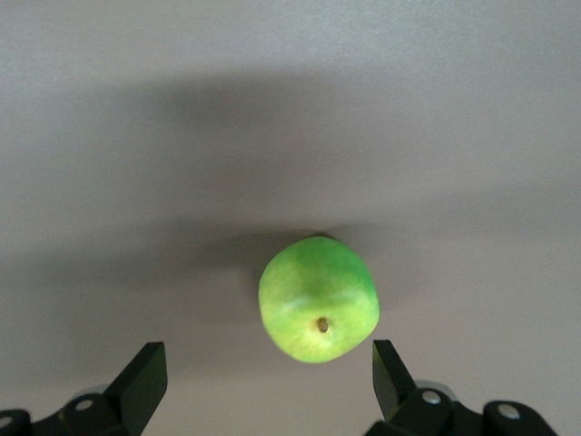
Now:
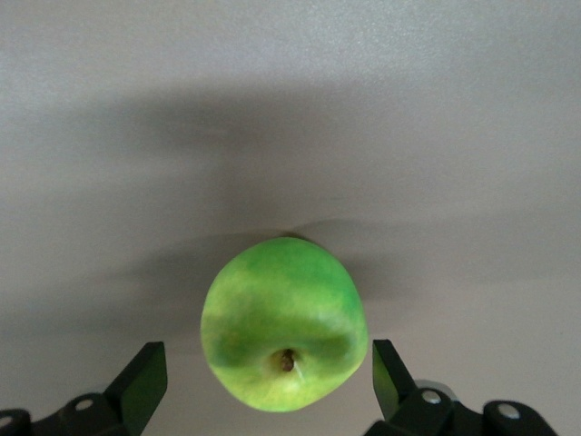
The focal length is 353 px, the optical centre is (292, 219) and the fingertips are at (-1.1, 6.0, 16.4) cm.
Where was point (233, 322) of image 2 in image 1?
[288, 296]
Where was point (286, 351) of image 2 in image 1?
[322, 319]
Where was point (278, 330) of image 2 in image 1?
[319, 303]
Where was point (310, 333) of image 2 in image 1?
[341, 306]
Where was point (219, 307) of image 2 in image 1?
[276, 286]
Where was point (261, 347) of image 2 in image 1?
[306, 315]
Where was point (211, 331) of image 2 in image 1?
[270, 303]
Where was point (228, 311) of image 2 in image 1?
[284, 289]
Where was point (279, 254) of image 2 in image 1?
[318, 250]
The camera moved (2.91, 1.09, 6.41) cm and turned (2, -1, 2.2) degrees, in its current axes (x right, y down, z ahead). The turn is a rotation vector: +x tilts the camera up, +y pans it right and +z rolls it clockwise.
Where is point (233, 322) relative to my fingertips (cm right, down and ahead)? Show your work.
Match in image 1: (288, 296)
Lens distortion: small
Without the rotation = (288, 296) rotated by (-2, 1, -2.2) degrees = (297, 309)
Parallax in x = 297 - 233 = 64 px
Pixels from centre = 297 - 292 = 5 px
Depth = (focal length * move right - pixels from centre * move ahead) / parallax = (353 * 2.91 - 5 * 6.41) / 64 = (1027.23 - 32.05) / 64 = 995.18 / 64 = 15.5 cm
Right of the camera = (x - centre x) * depth / focal length = (233 - 292) * 15.5 / 353 = -2.6 cm
Down from the camera = (y - centre y) * depth / focal length = (322 - 219) * 15.5 / 353 = 4.5 cm
From the fingertips = (right, down, depth) - fingertips = (-2.6, 4.5, 15.5) - (-1.1, 6.0, 16.4) = (-1.5, -1.5, -0.9) cm
Would the fingertips close on that exact spot? maybe
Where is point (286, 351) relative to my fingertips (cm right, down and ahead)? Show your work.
Match in image 1: (322, 319)
Lens distortion: small
Without the rotation = (322, 319) rotated by (-2, 1, -2.2) degrees = (333, 331)
Parallax in x = 333 - 286 = 47 px
Pixels from centre = 333 - 292 = 41 px
Depth = (focal length * move right - pixels from centre * move ahead) / parallax = (353 * 2.91 - 41 * 6.41) / 47 = (1027.23 - 262.81) / 47 = 764.42 / 47 = 16.3 cm
Right of the camera = (x - centre x) * depth / focal length = (286 - 292) * 16.3 / 353 = -0.3 cm
Down from the camera = (y - centre y) * depth / focal length = (351 - 219) * 16.3 / 353 = 6.1 cm
From the fingertips = (right, down, depth) - fingertips = (-0.3, 6.1, 16.3) - (-1.1, 6.0, 16.4) = (0.8, 0.1, -0.1) cm
Would the fingertips close on that exact spot? yes
